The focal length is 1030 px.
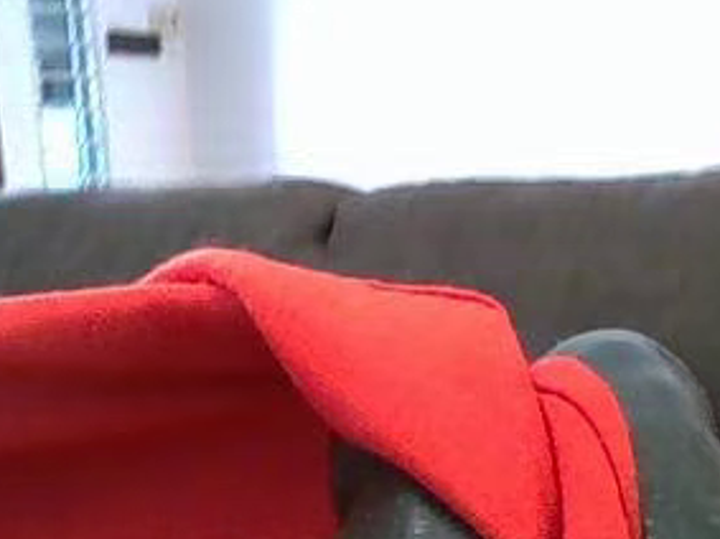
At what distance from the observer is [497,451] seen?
0.064 m

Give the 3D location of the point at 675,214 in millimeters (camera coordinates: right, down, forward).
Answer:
(219, -38, 722)

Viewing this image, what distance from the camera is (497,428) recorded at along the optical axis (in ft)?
0.214

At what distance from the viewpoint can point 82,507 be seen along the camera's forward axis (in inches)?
4.14

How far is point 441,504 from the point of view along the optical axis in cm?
6.2

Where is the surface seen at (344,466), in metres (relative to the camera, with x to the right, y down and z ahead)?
(-0.001, 0.013, 0.069)

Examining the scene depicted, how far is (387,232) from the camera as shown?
32.40 inches

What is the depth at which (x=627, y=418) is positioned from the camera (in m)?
0.070

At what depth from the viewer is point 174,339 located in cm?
8.3

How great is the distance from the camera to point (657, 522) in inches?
2.43

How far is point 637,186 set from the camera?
29.79 inches

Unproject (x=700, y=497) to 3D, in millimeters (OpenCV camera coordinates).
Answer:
(21, 14, 64)
